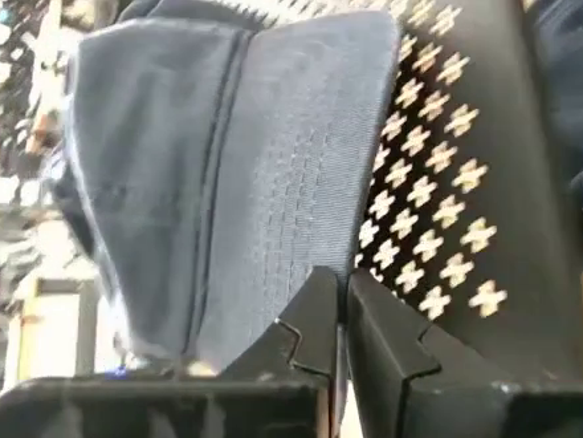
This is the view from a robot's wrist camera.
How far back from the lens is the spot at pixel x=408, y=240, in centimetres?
12.9 cm
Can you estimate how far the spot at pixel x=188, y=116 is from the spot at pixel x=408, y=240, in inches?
3.7 in
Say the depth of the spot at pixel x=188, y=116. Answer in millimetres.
164 mm
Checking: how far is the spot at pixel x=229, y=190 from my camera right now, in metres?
0.157 m
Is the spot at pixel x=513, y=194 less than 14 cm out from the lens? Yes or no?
Yes
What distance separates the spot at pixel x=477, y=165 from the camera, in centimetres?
11.3 cm
